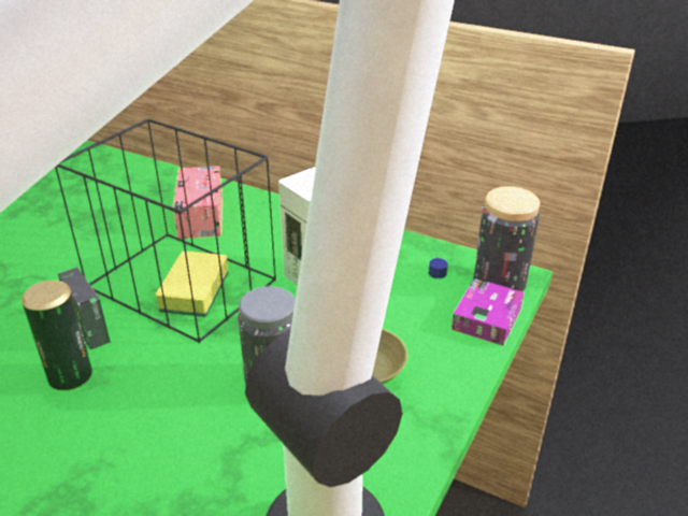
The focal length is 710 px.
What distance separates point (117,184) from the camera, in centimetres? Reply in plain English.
The camera is 128.6 centimetres from point (117,184).
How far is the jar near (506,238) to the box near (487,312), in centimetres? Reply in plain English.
Estimated: 10.3 centimetres.
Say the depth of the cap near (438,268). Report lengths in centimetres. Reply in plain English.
About 104.1 centimetres.
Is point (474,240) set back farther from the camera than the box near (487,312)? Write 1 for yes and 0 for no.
1
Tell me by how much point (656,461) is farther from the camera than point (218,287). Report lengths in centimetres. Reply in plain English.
89.3 centimetres, approximately.
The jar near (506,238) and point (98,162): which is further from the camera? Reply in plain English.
Point (98,162) is the farther one.
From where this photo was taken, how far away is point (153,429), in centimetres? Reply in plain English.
Depth: 81.5 centimetres.
